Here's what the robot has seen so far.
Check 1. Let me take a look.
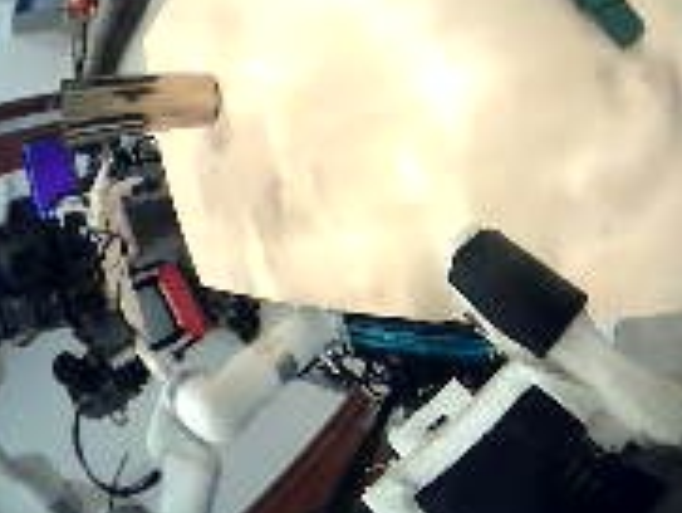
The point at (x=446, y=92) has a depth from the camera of 26 cm.
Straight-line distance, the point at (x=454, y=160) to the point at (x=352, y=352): 46 cm.
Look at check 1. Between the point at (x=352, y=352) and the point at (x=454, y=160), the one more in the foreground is the point at (x=454, y=160).
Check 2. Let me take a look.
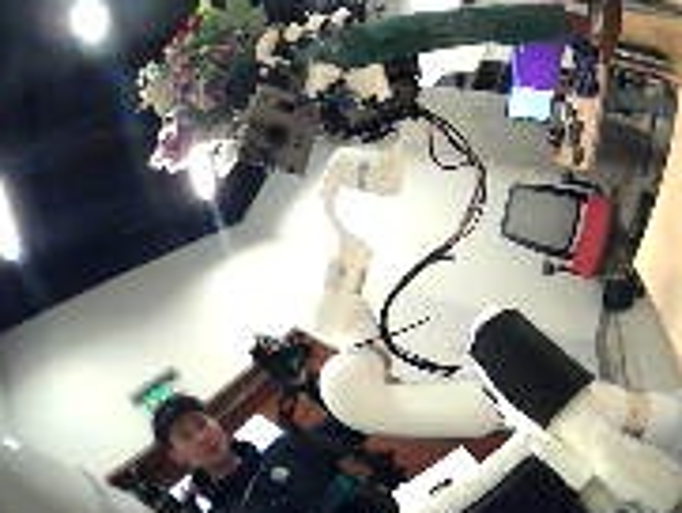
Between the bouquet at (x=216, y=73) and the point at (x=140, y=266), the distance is 267 cm.
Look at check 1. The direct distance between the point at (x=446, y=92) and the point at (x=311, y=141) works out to 21 cm.
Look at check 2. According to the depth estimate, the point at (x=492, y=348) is 20 cm from the camera.
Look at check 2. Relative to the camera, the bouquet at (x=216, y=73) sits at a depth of 27 cm.
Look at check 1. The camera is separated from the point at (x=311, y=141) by 39 cm.
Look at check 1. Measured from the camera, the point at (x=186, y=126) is 47 cm away.
